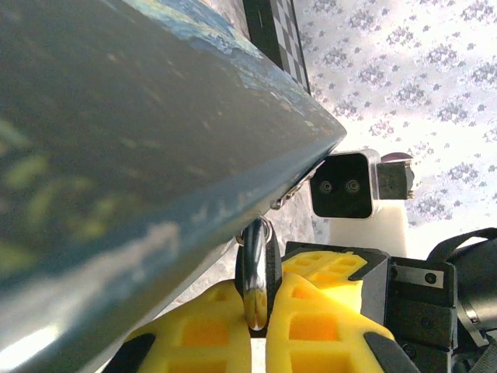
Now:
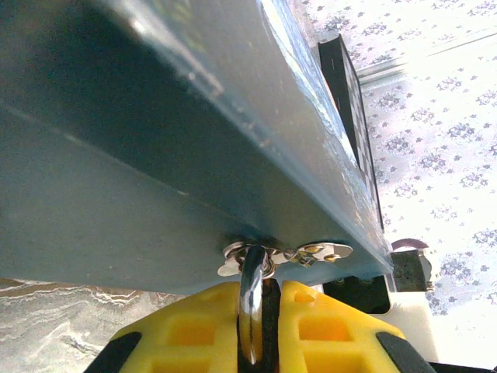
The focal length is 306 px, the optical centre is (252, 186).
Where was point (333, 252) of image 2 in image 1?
moved
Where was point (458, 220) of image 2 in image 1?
[394, 135]
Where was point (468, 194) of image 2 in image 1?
[405, 108]
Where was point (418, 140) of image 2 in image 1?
[356, 50]
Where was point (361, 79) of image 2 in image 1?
out of view
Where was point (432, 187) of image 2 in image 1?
[370, 103]
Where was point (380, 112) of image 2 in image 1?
[315, 19]
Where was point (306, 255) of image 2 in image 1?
moved
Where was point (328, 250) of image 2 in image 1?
moved
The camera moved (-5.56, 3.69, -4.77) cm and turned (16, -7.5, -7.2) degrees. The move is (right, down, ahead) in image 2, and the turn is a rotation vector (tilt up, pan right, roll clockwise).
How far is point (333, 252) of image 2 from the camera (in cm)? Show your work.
Match in image 1: it moved, so can't triangulate
Estimated depth: about 8.9 cm
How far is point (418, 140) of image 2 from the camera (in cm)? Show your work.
Match in image 1: (356, 50)
Lens distortion: small
Without the rotation = (356, 50) rotated by (-16, 7.5, 7.2) degrees = (404, 154)
Disparity in x = 404 - 418 = -14 px
Pixels from centre = 404 - 252 = 152 px
Depth = (focal length * move right - pixels from centre * move ahead) / disparity = (306 * (-5.56) - 152 * (-4.77)) / (-14) = (-1701.36 - (-725.04)) / (-14) = -976.32 / (-14) = 69.7 cm
